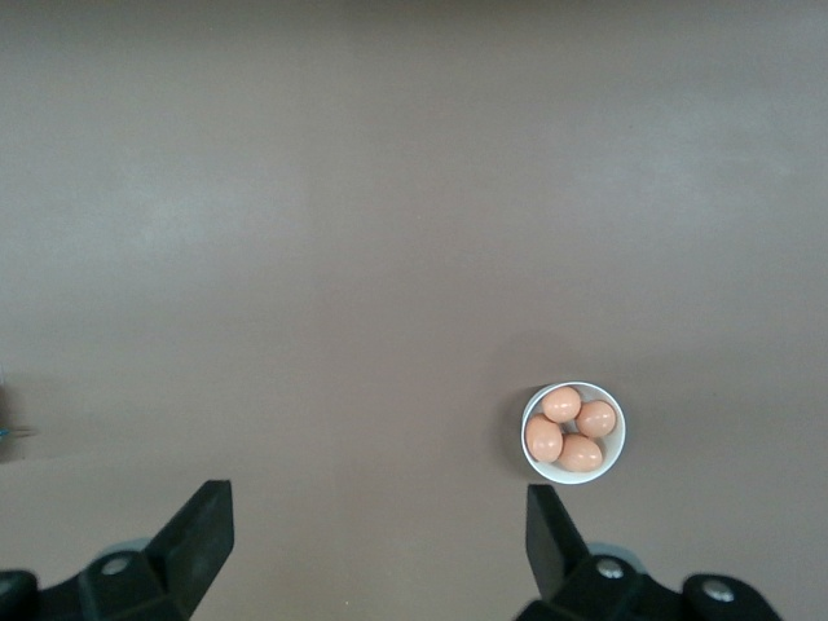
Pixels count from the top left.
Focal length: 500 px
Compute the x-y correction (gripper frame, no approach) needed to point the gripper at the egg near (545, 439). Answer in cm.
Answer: right by 15.8cm / down by 12.7cm
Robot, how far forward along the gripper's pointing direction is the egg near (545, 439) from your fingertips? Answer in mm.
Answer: 382mm
